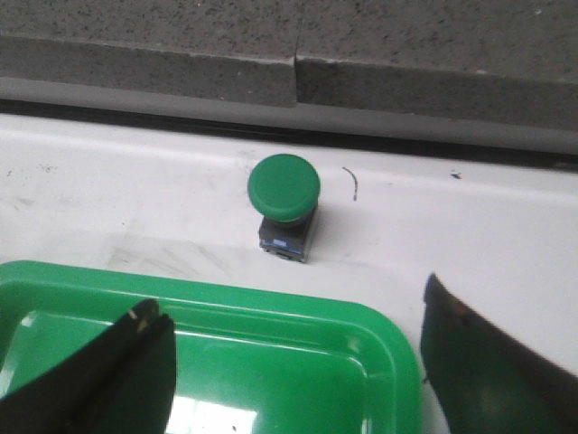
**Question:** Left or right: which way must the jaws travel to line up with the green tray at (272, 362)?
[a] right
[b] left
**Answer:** [b] left

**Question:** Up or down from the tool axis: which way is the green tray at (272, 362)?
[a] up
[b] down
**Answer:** [b] down

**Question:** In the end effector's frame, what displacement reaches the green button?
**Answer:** 0.5 cm to the left, 0.2 cm up, 12.2 cm forward

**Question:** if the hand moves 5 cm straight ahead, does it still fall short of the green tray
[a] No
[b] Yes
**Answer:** [b] Yes

